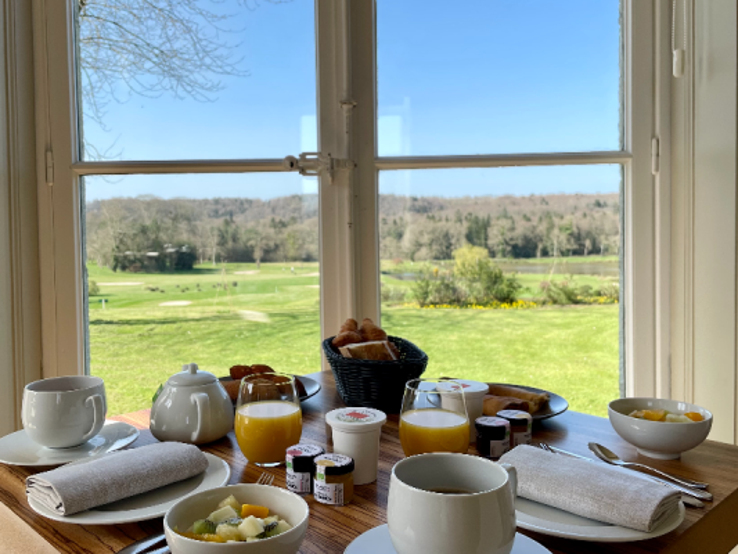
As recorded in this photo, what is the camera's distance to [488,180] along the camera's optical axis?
2104 millimetres

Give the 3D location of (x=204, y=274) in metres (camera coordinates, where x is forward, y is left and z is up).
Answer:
(2.12, 0.60, 0.01)

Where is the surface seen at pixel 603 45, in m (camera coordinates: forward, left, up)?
(2.06, -0.82, 0.81)

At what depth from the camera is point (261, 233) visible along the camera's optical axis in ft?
7.00

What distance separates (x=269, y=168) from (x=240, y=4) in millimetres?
582

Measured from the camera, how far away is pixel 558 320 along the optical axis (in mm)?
2105

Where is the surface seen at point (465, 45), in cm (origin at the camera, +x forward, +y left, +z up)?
(208, -34, 82)

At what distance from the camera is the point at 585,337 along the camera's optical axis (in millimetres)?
2106

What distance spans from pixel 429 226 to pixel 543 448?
1248 mm

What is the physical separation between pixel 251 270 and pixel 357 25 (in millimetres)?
950

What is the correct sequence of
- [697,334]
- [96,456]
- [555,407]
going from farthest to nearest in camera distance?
[697,334], [555,407], [96,456]

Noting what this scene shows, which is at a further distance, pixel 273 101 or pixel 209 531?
pixel 273 101

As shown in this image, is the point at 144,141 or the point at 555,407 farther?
the point at 144,141

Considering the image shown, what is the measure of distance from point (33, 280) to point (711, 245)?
2.22m

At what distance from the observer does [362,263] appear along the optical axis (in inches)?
83.0

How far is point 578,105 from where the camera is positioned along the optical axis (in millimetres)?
2070

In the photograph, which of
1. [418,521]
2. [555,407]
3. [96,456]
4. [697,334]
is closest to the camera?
[418,521]

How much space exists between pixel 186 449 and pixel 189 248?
138 cm

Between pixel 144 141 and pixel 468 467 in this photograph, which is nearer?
pixel 468 467

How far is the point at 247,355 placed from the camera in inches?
84.8

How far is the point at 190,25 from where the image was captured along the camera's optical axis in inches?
80.9

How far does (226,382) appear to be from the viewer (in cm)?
124

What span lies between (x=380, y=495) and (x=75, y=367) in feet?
5.31
